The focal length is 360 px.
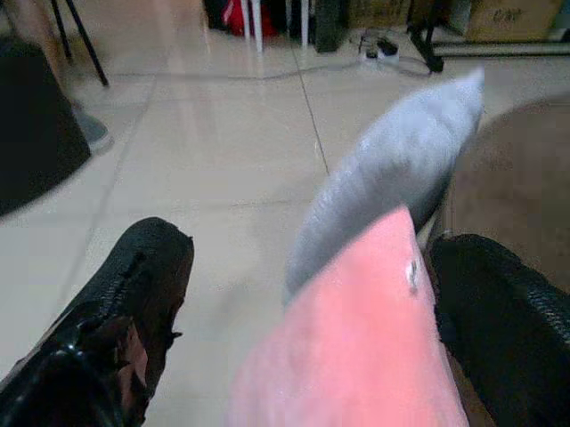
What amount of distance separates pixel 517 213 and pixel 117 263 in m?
0.28

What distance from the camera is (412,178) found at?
1.178 ft

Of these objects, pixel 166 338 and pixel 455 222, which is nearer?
pixel 166 338

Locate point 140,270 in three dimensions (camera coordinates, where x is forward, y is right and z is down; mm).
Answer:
(70, -28, 12)

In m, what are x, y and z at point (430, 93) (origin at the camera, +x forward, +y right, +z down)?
(0.429, 0.172, -0.139)

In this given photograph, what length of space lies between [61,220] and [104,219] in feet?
0.35

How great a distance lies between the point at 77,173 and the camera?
97.5 centimetres

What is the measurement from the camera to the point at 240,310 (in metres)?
0.67

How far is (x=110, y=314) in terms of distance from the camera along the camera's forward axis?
0.198ft

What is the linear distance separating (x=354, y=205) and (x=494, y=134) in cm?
15.6

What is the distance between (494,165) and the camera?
31.2 cm

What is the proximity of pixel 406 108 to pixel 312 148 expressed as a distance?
23.95 inches

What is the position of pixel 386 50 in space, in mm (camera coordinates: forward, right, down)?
(1343, 376, -599)

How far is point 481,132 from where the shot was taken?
0.36 m

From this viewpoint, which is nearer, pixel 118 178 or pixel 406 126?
pixel 406 126

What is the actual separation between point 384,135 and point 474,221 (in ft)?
0.50

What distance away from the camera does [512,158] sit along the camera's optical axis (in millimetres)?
314

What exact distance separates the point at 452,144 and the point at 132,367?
38.1 centimetres

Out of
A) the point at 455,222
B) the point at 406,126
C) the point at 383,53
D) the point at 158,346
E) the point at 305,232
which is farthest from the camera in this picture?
the point at 383,53

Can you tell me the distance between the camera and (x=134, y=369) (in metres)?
0.07

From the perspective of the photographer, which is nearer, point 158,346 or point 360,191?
point 158,346

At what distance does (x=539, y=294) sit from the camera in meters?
0.07

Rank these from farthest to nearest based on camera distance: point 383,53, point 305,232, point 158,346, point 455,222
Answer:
point 383,53
point 305,232
point 455,222
point 158,346
